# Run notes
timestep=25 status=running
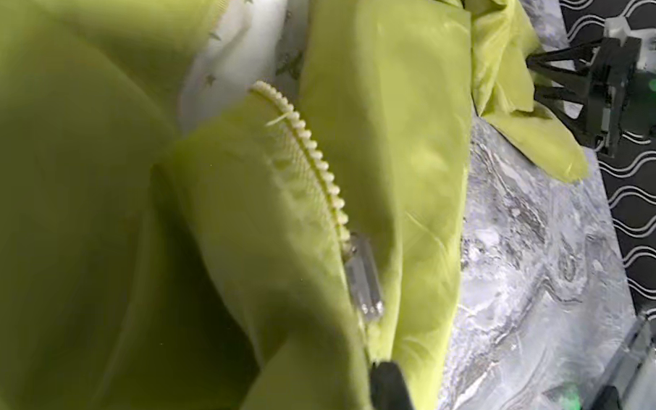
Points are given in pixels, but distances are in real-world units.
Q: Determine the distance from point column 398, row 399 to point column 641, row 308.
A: ~28.8 in.
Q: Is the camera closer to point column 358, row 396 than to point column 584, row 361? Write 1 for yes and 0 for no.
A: 1
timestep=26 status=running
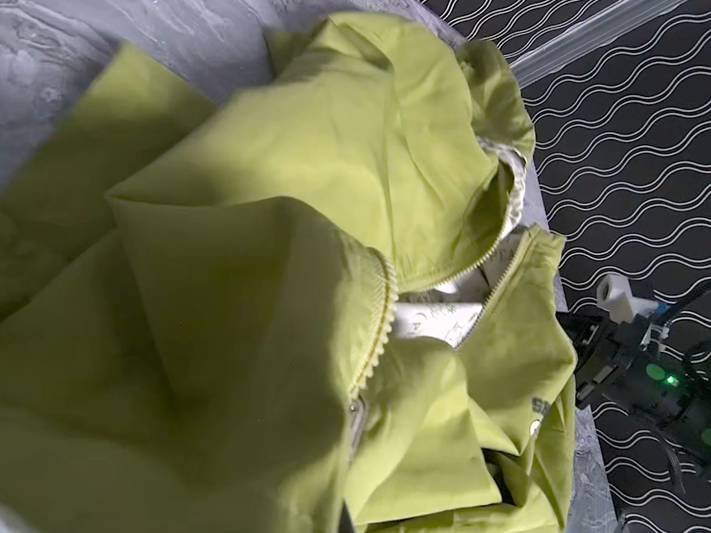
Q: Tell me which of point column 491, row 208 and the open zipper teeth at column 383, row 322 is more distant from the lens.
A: Point column 491, row 208.
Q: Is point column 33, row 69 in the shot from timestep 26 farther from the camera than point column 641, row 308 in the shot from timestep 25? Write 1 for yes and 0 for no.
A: 0
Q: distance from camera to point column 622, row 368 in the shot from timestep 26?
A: ~16.2 in.
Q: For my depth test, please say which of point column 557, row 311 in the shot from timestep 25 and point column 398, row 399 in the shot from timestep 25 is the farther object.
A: Point column 557, row 311 in the shot from timestep 25.
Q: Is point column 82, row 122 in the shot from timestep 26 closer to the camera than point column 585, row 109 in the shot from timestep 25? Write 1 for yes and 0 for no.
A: 1
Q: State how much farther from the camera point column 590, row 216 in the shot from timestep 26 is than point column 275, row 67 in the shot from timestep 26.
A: ~16.8 in.
